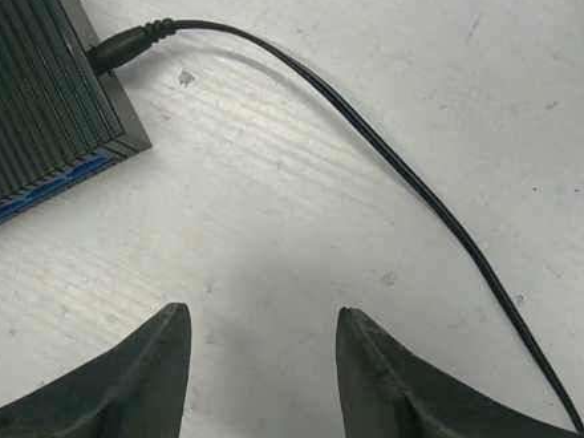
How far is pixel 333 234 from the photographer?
19.1cm

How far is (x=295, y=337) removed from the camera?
0.190 meters

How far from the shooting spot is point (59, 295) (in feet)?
0.624

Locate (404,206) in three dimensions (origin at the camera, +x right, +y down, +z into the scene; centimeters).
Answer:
(3.7, -0.4, 19.1)

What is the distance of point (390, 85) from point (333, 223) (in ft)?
0.160

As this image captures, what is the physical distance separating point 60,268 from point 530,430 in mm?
160

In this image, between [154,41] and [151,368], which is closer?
[151,368]

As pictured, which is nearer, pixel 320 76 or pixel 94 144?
pixel 94 144

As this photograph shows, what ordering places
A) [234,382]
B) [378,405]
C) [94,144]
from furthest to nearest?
1. [234,382]
2. [94,144]
3. [378,405]

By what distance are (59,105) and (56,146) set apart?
0.039 ft

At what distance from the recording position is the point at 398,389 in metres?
0.088

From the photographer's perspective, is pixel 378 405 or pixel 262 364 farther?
pixel 262 364

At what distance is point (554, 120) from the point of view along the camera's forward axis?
0.629 ft

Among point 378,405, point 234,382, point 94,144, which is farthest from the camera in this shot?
point 234,382

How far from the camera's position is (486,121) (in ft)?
0.628

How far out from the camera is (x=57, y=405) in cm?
7.9

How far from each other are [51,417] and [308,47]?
0.148 m

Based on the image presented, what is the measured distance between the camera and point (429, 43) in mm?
192

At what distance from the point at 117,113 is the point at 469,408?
0.416ft

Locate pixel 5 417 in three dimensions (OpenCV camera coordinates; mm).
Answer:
(-38, 26, 74)

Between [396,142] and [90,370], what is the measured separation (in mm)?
128

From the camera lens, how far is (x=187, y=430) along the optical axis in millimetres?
190

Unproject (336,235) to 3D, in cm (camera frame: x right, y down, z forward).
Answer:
(1.4, 0.6, 19.1)
